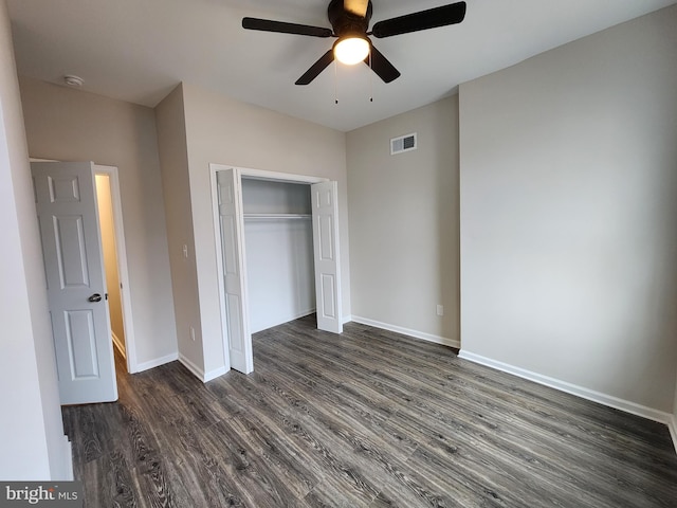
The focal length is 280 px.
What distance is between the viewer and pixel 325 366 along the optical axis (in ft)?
9.80

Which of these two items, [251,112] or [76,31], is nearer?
[76,31]

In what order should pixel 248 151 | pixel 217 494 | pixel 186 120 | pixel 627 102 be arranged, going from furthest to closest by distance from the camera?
pixel 248 151 → pixel 186 120 → pixel 627 102 → pixel 217 494

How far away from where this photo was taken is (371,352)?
3260 mm

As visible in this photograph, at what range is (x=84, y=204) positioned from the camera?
2.43 m

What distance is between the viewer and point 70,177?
2.37m

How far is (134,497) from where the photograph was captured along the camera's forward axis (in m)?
1.60

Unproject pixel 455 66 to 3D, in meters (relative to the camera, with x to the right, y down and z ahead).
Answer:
(1.03, -1.66, 2.48)

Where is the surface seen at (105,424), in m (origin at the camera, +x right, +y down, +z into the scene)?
(-1.85, 1.35, 2.22)

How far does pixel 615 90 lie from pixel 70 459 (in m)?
4.52

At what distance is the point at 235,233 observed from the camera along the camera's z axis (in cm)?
277

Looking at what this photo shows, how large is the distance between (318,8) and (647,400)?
141 inches

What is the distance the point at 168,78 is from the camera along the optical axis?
2484 millimetres

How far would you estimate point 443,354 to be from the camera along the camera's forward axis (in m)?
3.15

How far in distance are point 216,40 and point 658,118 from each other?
10.3 feet

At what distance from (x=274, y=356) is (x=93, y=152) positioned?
275cm

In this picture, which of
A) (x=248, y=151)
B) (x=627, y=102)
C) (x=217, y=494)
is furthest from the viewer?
(x=248, y=151)

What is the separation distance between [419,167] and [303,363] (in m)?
2.66

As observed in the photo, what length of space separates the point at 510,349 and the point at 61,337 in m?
4.09

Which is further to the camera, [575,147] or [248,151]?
[248,151]

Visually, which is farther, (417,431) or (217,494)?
(417,431)

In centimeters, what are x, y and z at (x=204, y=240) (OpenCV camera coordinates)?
(-131, -13, 274)

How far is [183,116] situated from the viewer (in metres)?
2.59
